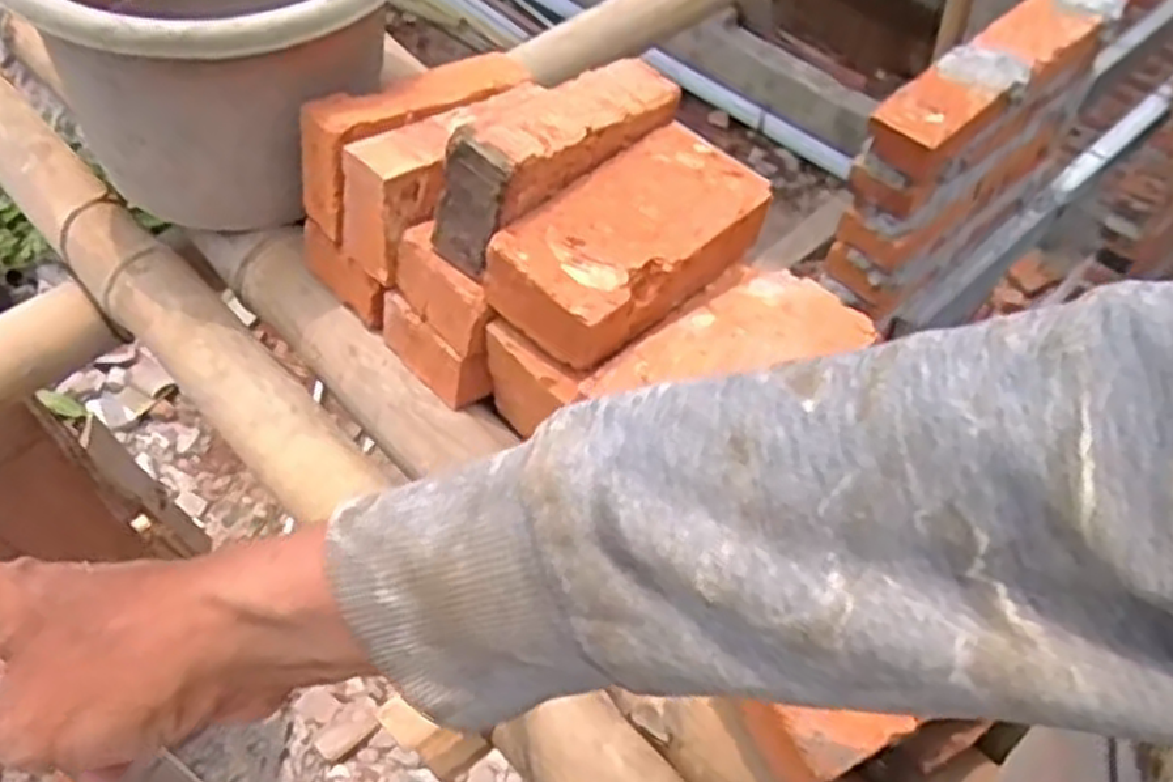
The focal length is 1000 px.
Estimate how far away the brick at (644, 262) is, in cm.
55.0
